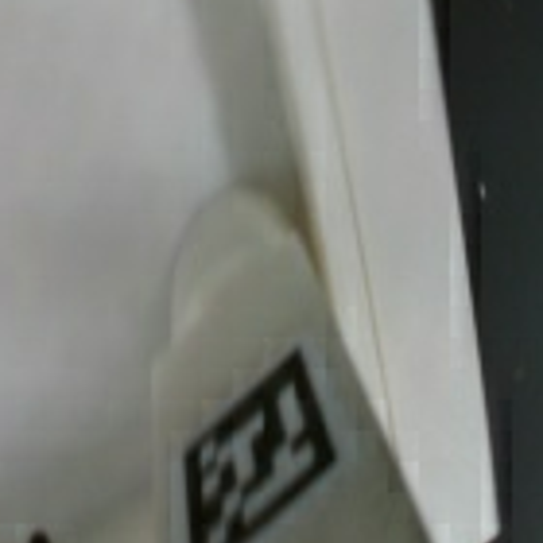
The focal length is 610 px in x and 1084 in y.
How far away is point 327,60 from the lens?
0.116 meters

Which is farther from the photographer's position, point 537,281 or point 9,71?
point 537,281

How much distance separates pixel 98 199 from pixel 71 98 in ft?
0.046

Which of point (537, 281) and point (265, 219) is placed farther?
point (537, 281)

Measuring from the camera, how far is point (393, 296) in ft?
0.420

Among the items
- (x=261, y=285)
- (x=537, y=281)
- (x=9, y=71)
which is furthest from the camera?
(x=537, y=281)

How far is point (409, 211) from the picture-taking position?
12.5 centimetres

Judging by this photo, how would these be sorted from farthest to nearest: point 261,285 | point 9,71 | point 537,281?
point 537,281, point 9,71, point 261,285

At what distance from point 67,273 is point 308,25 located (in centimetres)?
6.7

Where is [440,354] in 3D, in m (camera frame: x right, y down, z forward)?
(0.036, 0.010, 0.132)

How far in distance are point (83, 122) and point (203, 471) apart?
0.217 ft

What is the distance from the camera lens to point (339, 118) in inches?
4.68

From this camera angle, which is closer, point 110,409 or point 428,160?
point 428,160

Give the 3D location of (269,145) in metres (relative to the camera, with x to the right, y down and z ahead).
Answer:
(0.000, -0.017, 0.146)

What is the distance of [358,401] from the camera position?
8.5 cm

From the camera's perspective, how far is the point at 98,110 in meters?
0.138

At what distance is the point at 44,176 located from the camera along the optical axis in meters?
0.139

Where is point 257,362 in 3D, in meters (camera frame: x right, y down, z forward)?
(-0.002, 0.008, 0.100)

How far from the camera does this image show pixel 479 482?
0.140 meters

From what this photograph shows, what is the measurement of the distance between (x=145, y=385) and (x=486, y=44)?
3.82 inches

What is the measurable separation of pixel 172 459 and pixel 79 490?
0.222ft

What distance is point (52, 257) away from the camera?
0.467 feet

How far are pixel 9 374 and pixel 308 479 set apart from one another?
9.3 centimetres
